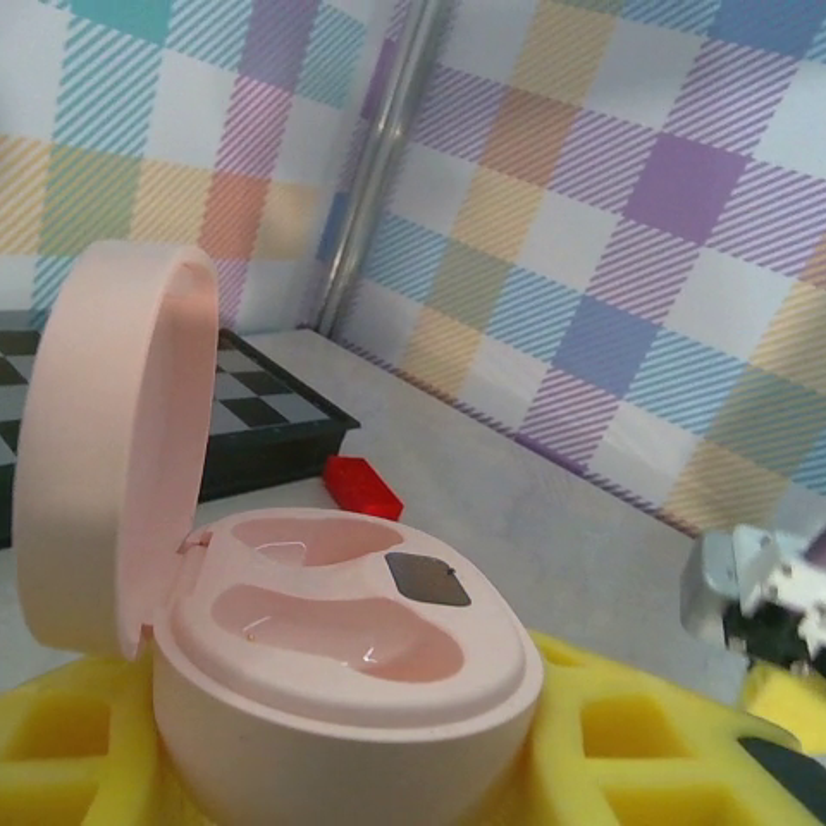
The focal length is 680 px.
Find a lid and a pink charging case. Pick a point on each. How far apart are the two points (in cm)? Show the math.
Lid: pixel (119, 400), depth ≈ 5.5 cm
Pink charging case: pixel (350, 678), depth ≈ 5.7 cm
Gap across the image ≈ 3.0 cm
Depth gap = 5.7 - 5.5 = 0.2 cm
Straight-line distance = sqrt(gap across the image^2 + depth gap^2) = sqrt(3.0^2 + 0.2^2) = 3.0 cm
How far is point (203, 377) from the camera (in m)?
0.10
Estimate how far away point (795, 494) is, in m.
0.67
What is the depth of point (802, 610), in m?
0.21
